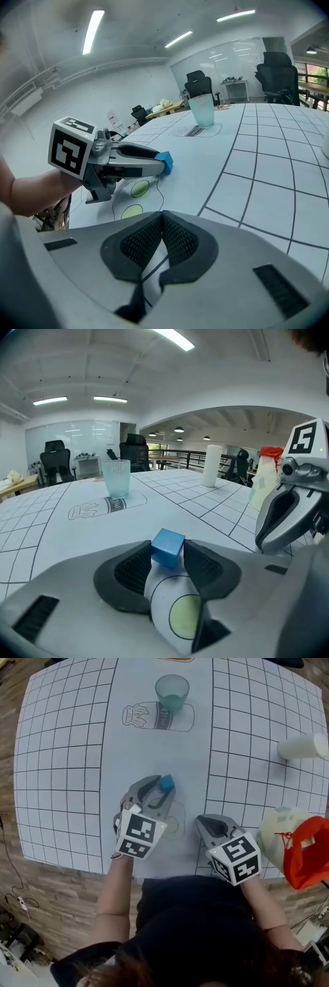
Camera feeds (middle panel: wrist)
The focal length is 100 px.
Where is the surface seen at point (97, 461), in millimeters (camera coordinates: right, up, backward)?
(-2743, 1294, -3427)

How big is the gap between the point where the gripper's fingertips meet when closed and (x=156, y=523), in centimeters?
6.3

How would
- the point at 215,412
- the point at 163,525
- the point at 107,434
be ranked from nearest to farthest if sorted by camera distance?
the point at 163,525 < the point at 215,412 < the point at 107,434

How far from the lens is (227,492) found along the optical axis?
0.323 meters

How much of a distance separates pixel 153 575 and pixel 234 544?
0.127m

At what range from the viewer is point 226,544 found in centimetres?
12.4

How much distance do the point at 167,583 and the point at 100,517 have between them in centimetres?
16.1

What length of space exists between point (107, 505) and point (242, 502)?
381mm

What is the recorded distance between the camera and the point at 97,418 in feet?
9.552

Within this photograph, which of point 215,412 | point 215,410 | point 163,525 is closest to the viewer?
point 163,525

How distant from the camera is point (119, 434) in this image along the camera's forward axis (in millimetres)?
3748

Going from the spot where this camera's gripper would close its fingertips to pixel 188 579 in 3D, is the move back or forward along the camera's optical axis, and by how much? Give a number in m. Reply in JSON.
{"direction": "back", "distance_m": 0.027}

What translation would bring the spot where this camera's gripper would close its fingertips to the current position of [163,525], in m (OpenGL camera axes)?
(-0.012, -0.003, -0.053)

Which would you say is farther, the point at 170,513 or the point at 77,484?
the point at 77,484

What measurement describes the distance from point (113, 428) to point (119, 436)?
1.343 feet

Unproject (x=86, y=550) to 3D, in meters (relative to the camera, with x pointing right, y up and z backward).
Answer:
(-0.107, -0.077, -0.101)

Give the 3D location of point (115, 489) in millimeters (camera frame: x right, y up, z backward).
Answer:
(-128, 11, -239)

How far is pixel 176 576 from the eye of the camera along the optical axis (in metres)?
0.087

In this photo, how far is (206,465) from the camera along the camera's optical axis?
36.6 centimetres

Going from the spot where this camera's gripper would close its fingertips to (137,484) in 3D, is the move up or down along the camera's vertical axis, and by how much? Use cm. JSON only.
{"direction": "up", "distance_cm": 8.8}

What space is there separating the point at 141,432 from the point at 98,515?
5655mm

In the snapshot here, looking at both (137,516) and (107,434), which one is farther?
(107,434)

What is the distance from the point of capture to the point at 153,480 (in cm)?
40.7

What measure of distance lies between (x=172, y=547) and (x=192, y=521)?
0.268 ft

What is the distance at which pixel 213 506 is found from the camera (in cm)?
23.2

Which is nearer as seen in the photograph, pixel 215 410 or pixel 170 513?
pixel 170 513

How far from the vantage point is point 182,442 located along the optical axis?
17.347 ft
